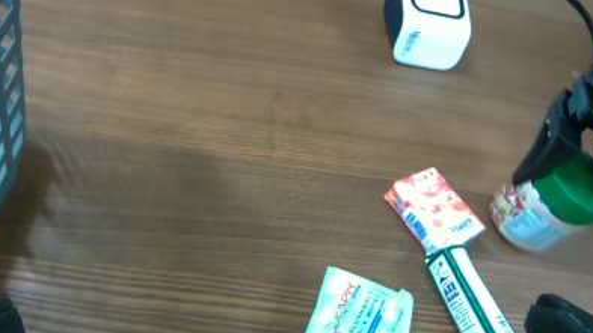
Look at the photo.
<question>is pixel [49, 89] further away than 7.1 inches from cam
Write 1 for yes and 0 for no.</question>
<answer>1</answer>
<question>For this image, determine the depth of pixel [119, 145]. Roughly is fine. Answer in a sentence.</question>
<answer>Pixel [119, 145] sits 17 inches from the camera.</answer>
<question>What's the distance from my viewpoint to pixel [421, 261]? Roughly is fine. Answer in a sentence.</question>
<answer>Pixel [421, 261] lies at roughly 17 inches from the camera.</answer>
